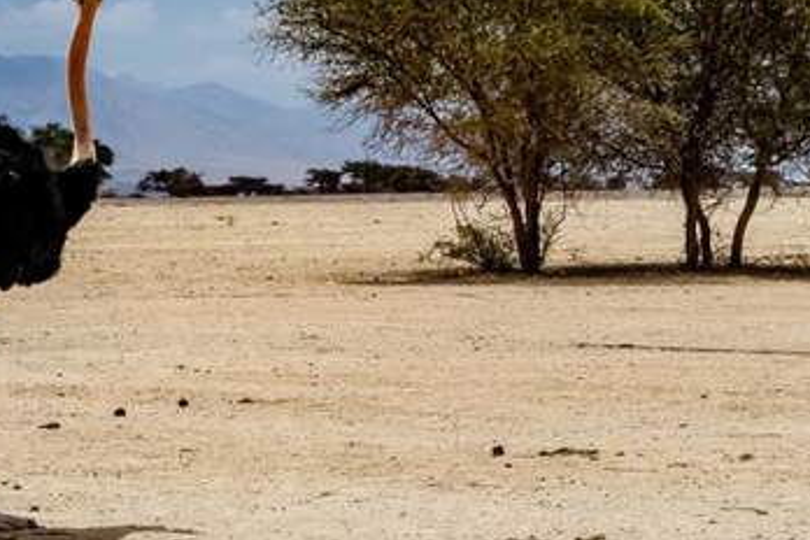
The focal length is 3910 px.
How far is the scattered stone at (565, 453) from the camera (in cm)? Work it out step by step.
Endpoints: (539, 451), (600, 454)
Physical size: about 30.7 cm
Size in pixels = sqrt((600 - 539)^2 + (454 - 451)^2) = 61 px
Distance from the camera = focal length * physical size / size in pixels = 3910 * 30.7 / 61 = 1967.8 cm
